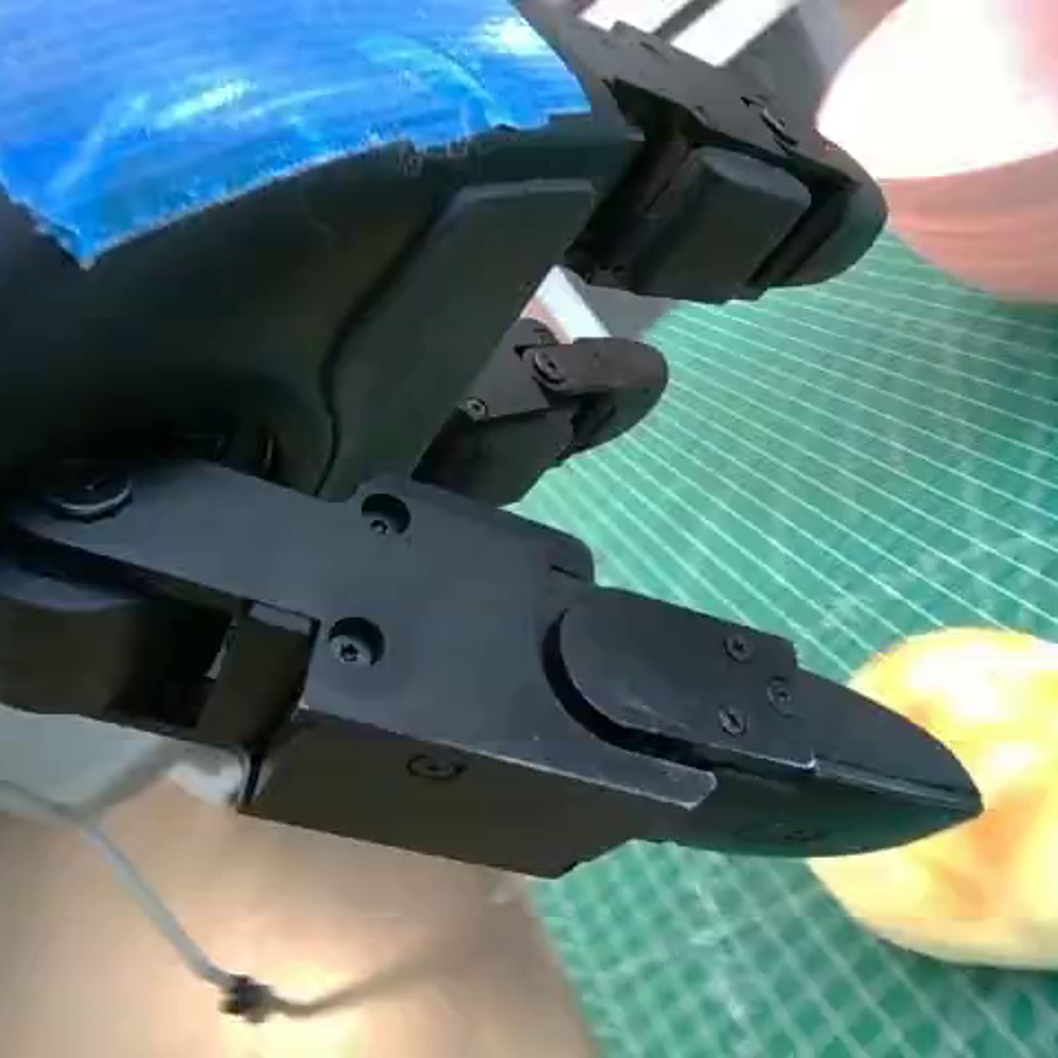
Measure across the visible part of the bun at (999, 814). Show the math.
Physical span ≈ 7.1 cm
Edges: (965, 963), (1041, 637)
Span in the image = √((1041 − 965)² + (963 − 637)²) = 335 px
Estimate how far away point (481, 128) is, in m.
0.063
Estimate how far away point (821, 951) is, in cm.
21.4
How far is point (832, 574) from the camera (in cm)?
29.4
